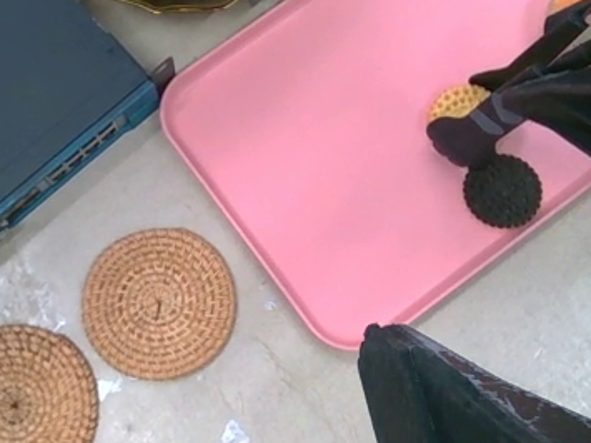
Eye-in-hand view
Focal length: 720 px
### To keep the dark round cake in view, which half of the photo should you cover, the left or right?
left

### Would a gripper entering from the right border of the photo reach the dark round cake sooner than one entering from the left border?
yes

